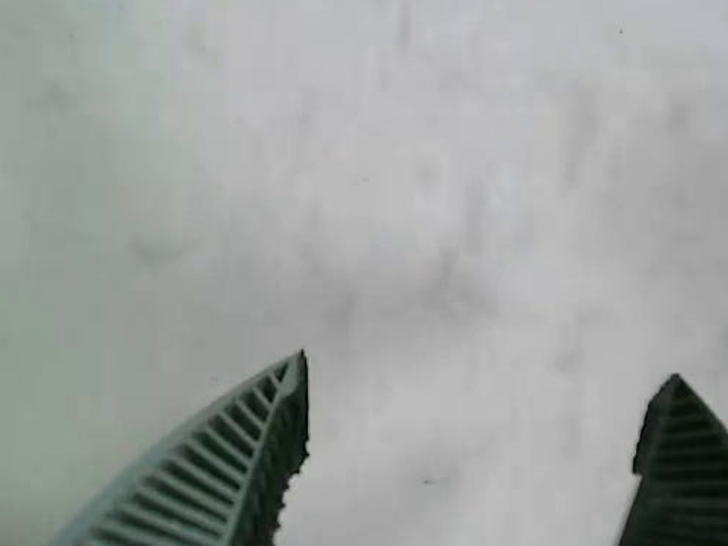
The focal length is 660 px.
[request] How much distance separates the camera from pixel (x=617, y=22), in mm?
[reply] about 164 mm
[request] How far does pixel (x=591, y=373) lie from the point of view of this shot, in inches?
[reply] about 6.3 in
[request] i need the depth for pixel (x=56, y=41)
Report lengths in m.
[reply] about 0.173 m
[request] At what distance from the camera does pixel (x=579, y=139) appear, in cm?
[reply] about 16.2 cm
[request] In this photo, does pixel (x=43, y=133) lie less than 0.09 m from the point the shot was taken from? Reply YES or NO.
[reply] NO
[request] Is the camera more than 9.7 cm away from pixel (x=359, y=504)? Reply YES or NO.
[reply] YES
